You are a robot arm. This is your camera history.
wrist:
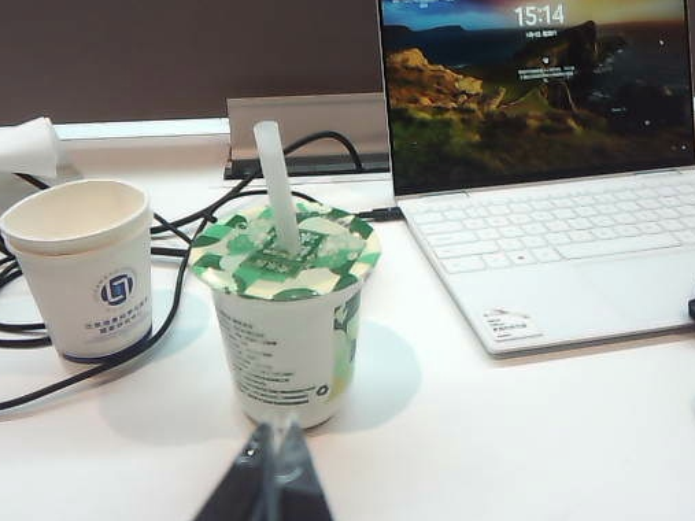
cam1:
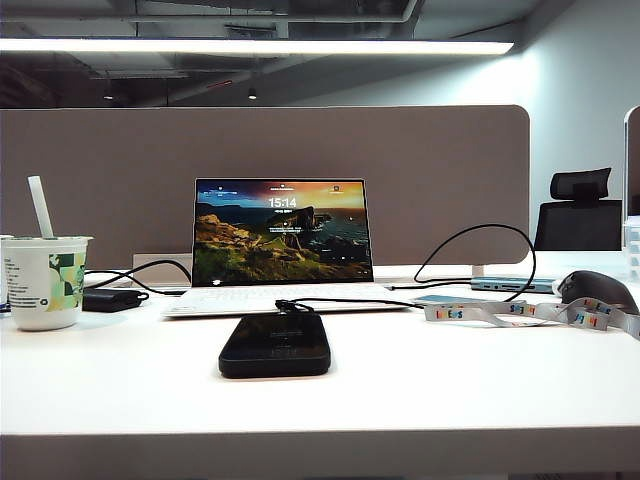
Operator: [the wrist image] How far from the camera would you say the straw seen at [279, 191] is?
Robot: approximately 27.9 centimeters
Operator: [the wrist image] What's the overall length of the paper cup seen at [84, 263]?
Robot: approximately 10.1 centimeters
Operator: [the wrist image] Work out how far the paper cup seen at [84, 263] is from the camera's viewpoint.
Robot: approximately 31.9 centimeters
